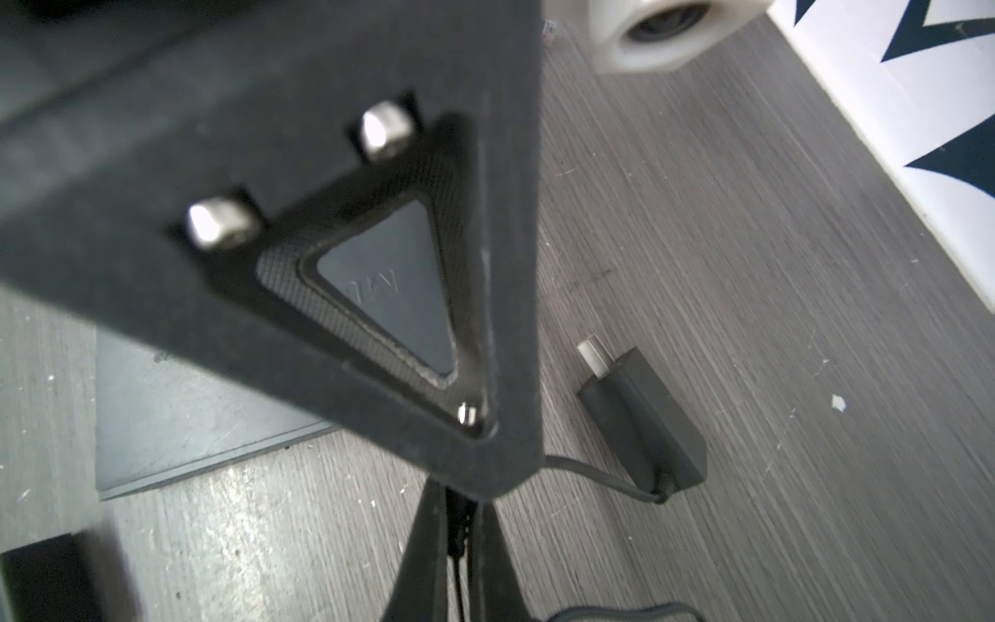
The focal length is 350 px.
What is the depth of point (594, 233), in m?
0.201
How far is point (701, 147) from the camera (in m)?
0.219
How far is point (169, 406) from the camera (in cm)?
15.0
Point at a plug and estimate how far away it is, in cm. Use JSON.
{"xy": [654, 439], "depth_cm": 15.0}
